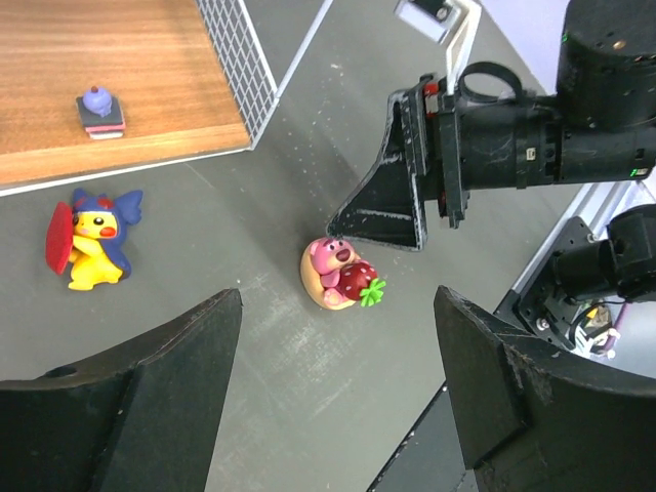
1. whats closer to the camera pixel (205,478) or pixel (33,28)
Pixel (205,478)
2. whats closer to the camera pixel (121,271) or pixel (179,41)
Pixel (121,271)
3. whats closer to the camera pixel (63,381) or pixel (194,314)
Pixel (63,381)
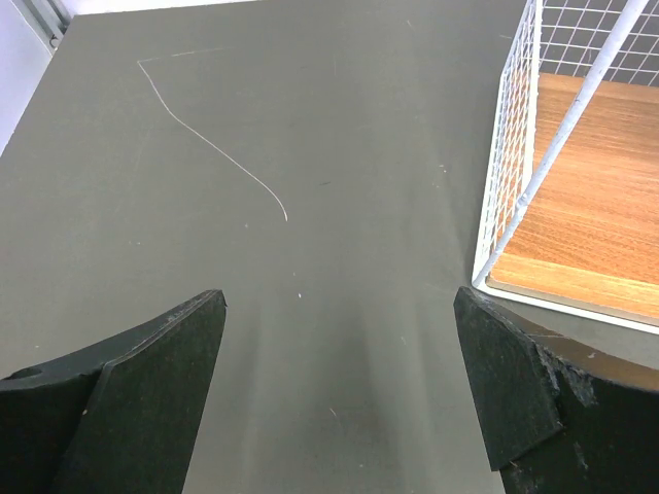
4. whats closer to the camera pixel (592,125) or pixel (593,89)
Pixel (593,89)
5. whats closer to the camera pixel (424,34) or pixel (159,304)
Pixel (159,304)
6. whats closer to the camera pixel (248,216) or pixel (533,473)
Pixel (533,473)
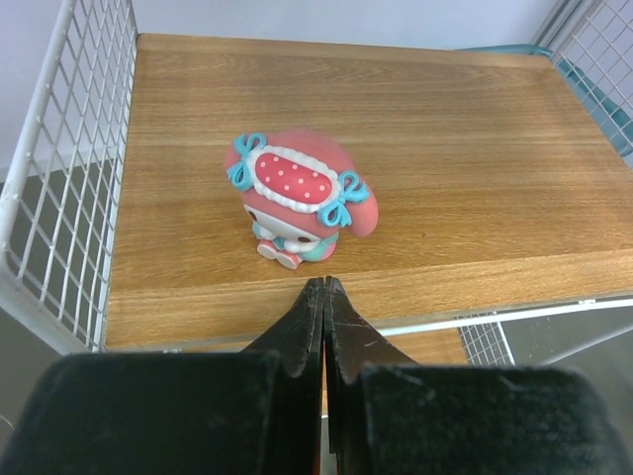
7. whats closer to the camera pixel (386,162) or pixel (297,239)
Pixel (297,239)
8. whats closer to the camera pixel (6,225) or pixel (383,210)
Pixel (6,225)
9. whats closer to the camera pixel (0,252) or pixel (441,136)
Pixel (0,252)
